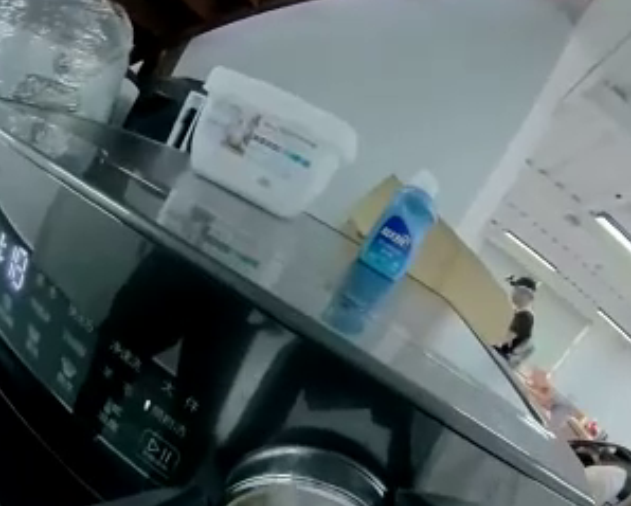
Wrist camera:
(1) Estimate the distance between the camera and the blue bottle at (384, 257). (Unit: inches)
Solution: Somewhere near 13.1 inches.
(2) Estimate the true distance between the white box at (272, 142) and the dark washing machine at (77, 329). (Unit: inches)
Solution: They're about 9.7 inches apart.
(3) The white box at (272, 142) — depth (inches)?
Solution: Maybe 12.1 inches.
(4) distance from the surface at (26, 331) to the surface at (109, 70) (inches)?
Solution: 30.9 inches or so.
